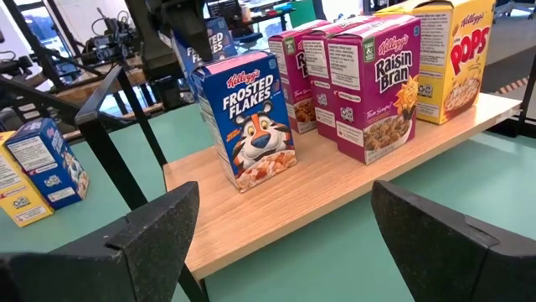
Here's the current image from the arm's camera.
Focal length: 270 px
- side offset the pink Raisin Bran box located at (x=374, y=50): right 0.076 metres
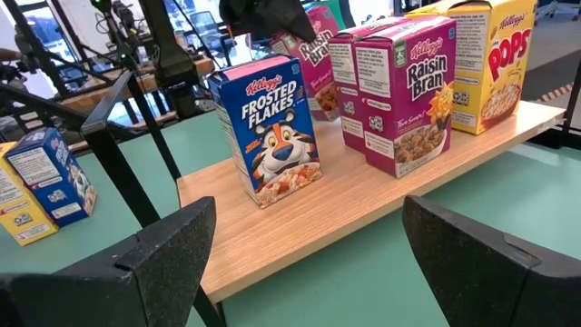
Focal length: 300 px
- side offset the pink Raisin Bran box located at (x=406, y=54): right 0.076 metres
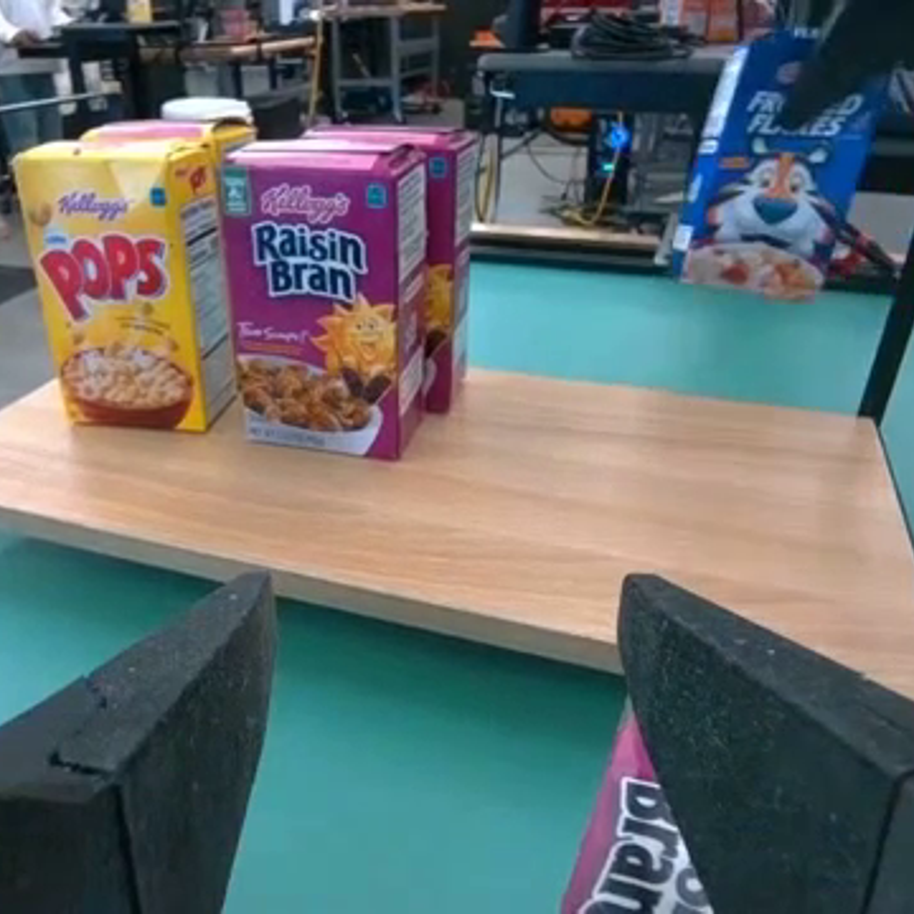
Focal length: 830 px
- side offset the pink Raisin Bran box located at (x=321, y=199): left 0.031 metres
